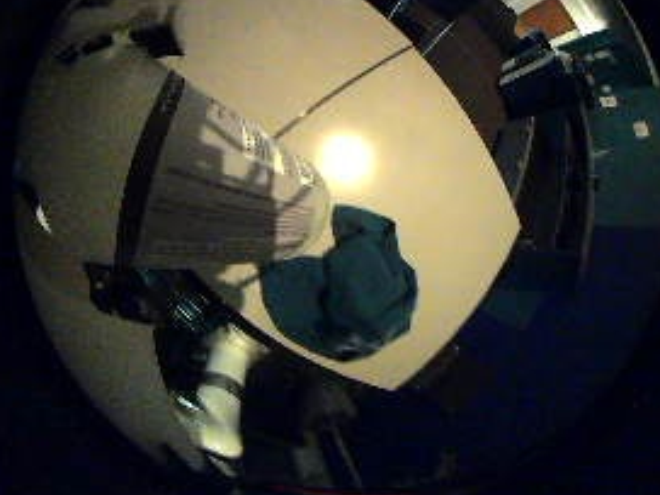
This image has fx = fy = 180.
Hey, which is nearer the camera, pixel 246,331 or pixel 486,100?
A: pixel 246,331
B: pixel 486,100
A
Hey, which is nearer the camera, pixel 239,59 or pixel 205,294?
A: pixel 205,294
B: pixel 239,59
B
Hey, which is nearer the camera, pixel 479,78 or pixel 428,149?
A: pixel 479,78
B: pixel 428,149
B
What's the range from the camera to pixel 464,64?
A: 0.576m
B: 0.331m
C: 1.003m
C
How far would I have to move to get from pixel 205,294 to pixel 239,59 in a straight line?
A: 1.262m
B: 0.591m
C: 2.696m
B
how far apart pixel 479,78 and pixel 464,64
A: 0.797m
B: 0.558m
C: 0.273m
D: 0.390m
C
